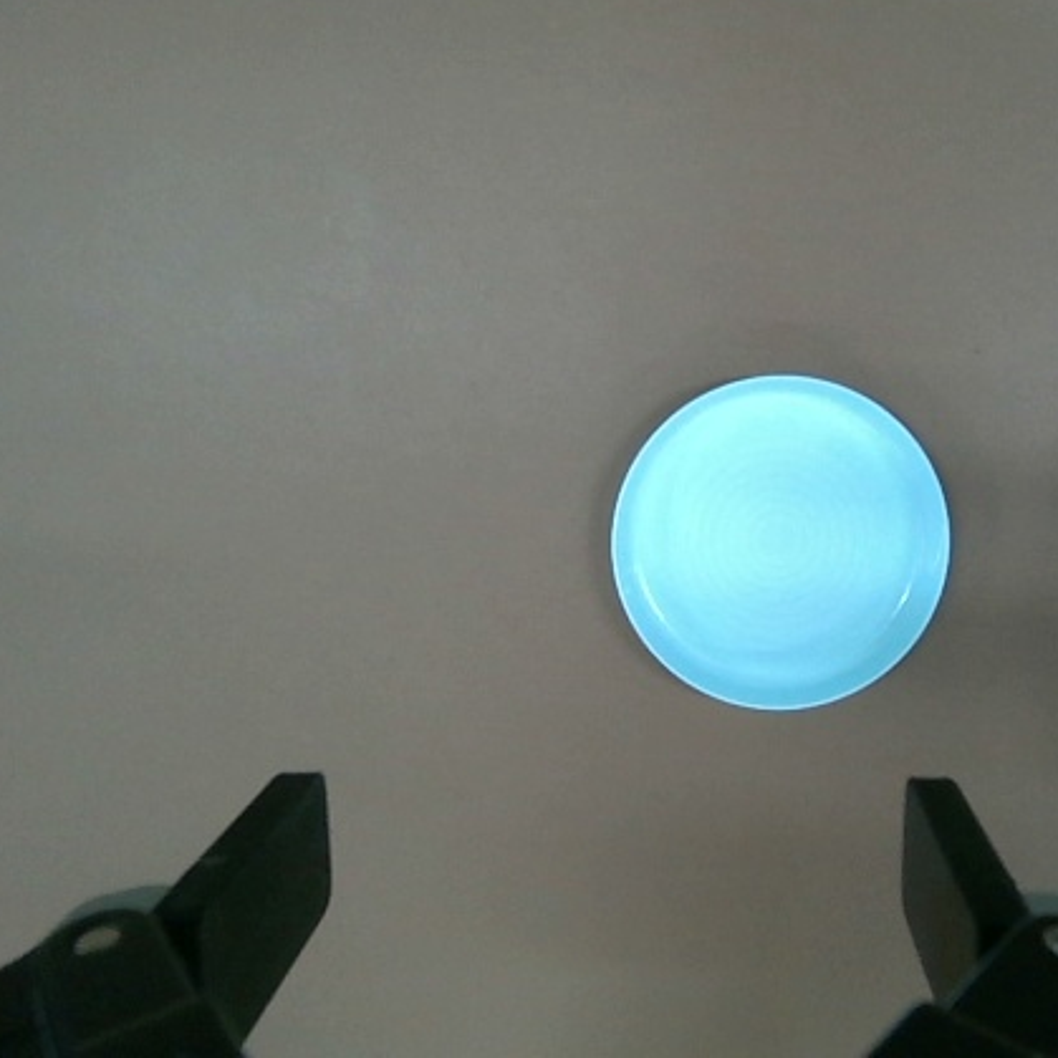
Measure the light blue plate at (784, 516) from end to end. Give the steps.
Physical size ≈ 18.7 cm
Edge pixels: (612, 542), (948, 542)
Size in the image = 948 - 612 = 336 px
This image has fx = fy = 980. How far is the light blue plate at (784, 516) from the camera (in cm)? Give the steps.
Depth = focal length × physical size / size in the image = 980 × 18.7 / 336 = 54.5 cm
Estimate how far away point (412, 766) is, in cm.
56.5
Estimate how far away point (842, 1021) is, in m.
0.58
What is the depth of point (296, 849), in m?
0.14
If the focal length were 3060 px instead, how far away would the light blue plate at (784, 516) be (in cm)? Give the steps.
Depth = focal length × physical size / size in the image = 3060 × 18.7 / 336 = 170.3 cm
